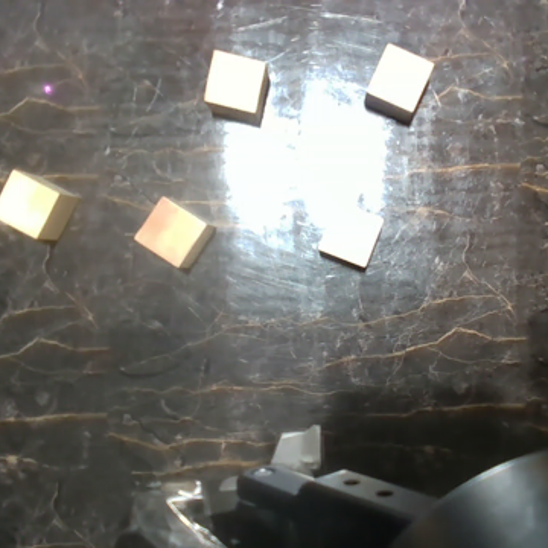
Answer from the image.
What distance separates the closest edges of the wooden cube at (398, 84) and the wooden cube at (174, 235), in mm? 117 millimeters
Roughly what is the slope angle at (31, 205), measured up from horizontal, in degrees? 4°
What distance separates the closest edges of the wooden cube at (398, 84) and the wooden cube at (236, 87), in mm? 56 millimeters
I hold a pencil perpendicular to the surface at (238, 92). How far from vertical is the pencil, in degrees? 2°
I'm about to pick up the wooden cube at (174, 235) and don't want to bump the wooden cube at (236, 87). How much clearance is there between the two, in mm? 56 millimeters
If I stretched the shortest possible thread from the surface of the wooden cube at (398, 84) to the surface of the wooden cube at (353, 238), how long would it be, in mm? 60 millimeters
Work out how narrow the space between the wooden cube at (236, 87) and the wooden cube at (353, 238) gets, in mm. 73 millimeters
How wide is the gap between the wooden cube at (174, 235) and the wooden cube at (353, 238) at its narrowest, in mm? 63 millimeters
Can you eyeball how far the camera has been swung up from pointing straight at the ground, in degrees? 5°
